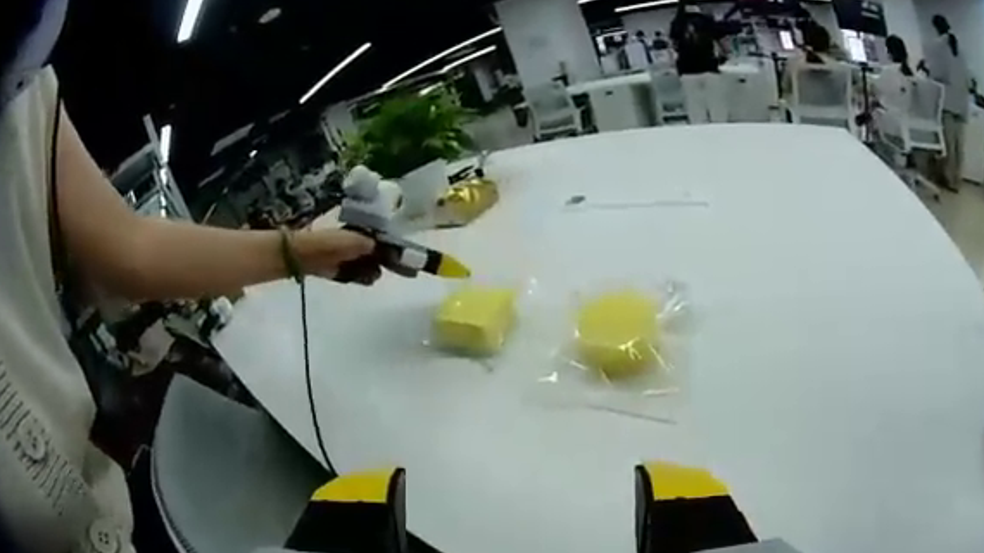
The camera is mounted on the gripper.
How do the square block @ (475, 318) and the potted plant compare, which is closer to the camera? In the depth comparison of the square block @ (475, 318) and the potted plant, the closer one is the square block.
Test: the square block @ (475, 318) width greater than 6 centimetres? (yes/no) Yes
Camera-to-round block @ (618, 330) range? Looking through the camera, the round block @ (618, 330) is about 31.3 centimetres away.
